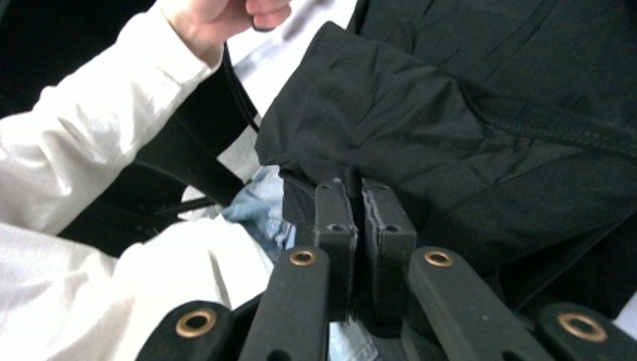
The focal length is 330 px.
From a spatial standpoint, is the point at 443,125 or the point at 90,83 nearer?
the point at 443,125

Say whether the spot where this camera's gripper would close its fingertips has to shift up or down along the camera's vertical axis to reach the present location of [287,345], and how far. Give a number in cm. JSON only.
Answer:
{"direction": "down", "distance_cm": 1.8}

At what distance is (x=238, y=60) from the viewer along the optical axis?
0.410 m

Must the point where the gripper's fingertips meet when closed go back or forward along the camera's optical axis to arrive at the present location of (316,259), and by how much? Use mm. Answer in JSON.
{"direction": "back", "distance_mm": 43}

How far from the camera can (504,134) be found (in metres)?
0.164

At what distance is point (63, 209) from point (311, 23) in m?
0.327

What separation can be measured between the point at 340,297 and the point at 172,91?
1.070 ft

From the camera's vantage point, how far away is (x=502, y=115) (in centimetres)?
16.8

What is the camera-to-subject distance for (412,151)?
0.535 feet

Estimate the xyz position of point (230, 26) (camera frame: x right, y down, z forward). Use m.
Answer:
(-0.081, -0.143, 0.302)

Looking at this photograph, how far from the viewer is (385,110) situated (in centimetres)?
18.1

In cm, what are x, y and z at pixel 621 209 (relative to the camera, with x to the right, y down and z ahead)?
(10.2, 1.0, 10.9)

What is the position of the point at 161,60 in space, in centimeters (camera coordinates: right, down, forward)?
(-15.1, -11.5, 31.3)

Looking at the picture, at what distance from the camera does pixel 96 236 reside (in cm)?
101.5

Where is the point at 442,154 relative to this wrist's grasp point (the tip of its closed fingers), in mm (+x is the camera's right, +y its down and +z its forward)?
(52, -19, 48)

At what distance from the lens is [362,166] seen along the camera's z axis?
0.163 metres

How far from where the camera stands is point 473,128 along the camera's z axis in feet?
0.544

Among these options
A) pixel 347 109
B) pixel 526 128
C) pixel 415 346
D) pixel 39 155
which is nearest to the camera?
pixel 415 346

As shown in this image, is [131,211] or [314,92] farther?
[131,211]

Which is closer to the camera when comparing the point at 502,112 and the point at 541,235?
the point at 541,235

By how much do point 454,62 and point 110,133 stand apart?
0.344 meters

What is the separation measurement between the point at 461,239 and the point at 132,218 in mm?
1187

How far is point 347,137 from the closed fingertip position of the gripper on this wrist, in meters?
0.074

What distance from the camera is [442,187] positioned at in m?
0.142

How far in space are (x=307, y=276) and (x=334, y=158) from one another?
11.2 cm

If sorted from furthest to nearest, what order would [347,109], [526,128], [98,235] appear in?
[98,235] → [347,109] → [526,128]
